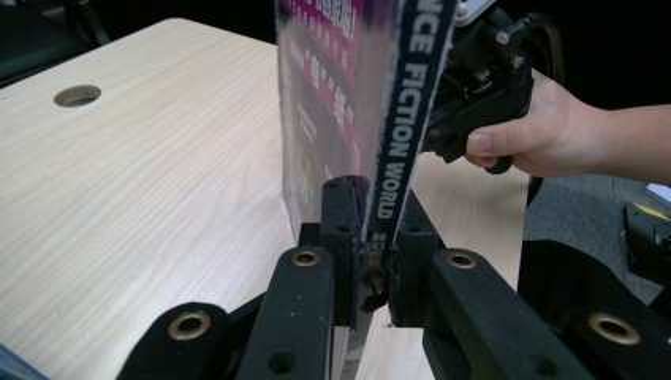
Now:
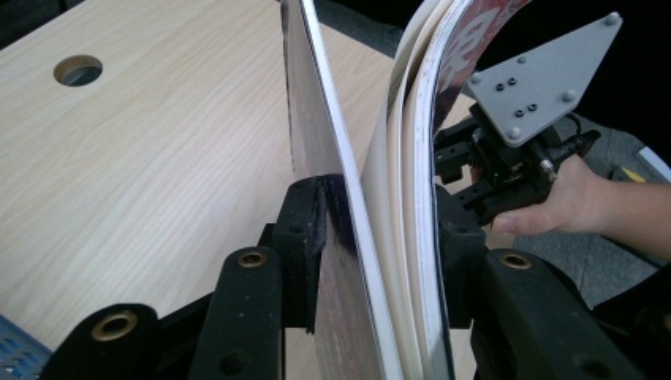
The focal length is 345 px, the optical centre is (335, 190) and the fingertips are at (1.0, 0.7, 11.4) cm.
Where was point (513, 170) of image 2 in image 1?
[482, 80]
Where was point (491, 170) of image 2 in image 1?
[460, 86]
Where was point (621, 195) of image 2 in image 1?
[612, 117]
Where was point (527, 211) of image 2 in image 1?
[504, 126]
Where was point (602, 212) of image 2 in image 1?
[592, 131]
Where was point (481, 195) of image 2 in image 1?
[453, 110]
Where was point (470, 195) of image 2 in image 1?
[442, 114]
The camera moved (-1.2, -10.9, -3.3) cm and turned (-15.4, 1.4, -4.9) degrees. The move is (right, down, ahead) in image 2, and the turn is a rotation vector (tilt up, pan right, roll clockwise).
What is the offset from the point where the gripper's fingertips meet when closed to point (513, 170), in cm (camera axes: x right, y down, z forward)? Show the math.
In image 1: (482, 80)
Lens distortion: small
Corrected for the turn = (482, 80) rotated by (15.4, -1.4, 4.9) degrees = (505, -17)
Disparity in y = -17 - 170 = -187 px
Pixels from centre = -17 - 190 = -207 px
Depth = (focal length * move down - pixels from centre * move ahead) / disparity = (345 * (-10.9) - (-207) * (-3.3)) / (-187) = (-3760.5 - 683.1) / (-187) = -4443.6 / (-187) = 23.8 cm
Right of the camera = (x - centre x) * depth / focal length = (513 - 335) * 23.8 / 345 = 12.3 cm
Down from the camera = (y - centre y) * depth / focal length = (170 - 190) * 23.8 / 345 = -1.4 cm
From the fingertips = (right, down, depth) - fingertips = (12.3, -1.4, 23.8) - (1.0, 0.7, 11.4) = (11.3, -2.1, 12.4) cm
Would the fingertips close on that exact spot? no
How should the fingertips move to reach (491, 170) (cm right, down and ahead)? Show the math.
In image 1: (460, 86)
Lens distortion: small
Corrected for the turn = (460, 86) rotated by (15.4, -1.4, 4.9) degrees = (479, -12)
Disparity in y = -12 - 170 = -182 px
Pixels from centre = -12 - 190 = -202 px
Depth = (focal length * move down - pixels from centre * move ahead) / disparity = (345 * (-10.9) - (-202) * (-3.3)) / (-182) = (-3760.5 - 666.6) / (-182) = -4427.1 / (-182) = 24.3 cm
Right of the camera = (x - centre x) * depth / focal length = (491 - 335) * 24.3 / 345 = 11.0 cm
Down from the camera = (y - centre y) * depth / focal length = (170 - 190) * 24.3 / 345 = -1.4 cm
From the fingertips = (right, down, depth) - fingertips = (11.0, -1.4, 24.3) - (1.0, 0.7, 11.4) = (10.0, -2.1, 12.9) cm
Would the fingertips close on that exact spot? no
